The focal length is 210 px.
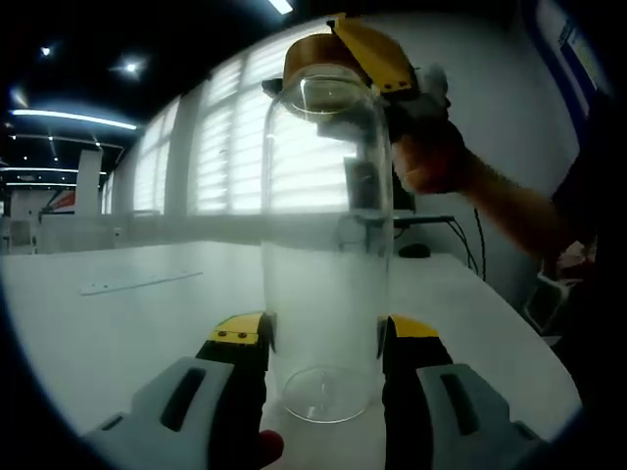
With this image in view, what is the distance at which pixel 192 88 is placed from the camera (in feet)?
6.449

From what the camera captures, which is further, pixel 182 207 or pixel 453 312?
pixel 182 207

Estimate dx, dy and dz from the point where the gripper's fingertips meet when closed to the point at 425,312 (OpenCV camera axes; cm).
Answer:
(13.2, 5.1, 9.2)

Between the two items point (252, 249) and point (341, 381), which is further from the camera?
point (252, 249)

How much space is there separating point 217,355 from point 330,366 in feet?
0.169

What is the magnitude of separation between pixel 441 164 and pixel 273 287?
0.560ft

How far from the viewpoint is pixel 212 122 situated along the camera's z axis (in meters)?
1.723

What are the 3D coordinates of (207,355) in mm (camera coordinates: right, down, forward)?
(-45, 50, 62)

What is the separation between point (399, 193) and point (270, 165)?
0.985 m

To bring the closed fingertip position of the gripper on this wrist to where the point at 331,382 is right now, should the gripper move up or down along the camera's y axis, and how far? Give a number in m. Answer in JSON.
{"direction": "down", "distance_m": 0.024}

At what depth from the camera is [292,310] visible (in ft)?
0.279

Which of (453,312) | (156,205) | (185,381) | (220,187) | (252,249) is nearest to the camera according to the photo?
(185,381)

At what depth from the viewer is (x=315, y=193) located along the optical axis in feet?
0.270

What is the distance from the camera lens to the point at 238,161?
5.104ft

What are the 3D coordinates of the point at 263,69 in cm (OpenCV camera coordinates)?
(-55.9, -158.1, 150.6)

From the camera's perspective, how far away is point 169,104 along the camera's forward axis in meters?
2.213

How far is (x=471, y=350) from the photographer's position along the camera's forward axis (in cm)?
12.1

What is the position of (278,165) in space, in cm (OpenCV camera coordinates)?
(-1.8, -2.8, 8.6)

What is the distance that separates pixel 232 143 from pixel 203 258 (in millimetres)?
1405

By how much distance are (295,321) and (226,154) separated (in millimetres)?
1869

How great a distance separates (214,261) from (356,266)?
546 mm

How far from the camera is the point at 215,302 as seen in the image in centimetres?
25.6

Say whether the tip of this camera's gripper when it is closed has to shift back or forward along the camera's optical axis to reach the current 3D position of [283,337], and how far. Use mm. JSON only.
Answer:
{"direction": "back", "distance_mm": 38}

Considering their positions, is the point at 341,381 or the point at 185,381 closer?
the point at 185,381

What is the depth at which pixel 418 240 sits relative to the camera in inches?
39.46

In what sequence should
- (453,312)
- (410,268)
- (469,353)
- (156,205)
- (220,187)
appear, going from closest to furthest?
(469,353) → (453,312) → (410,268) → (220,187) → (156,205)

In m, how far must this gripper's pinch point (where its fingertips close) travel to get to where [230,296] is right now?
0.217
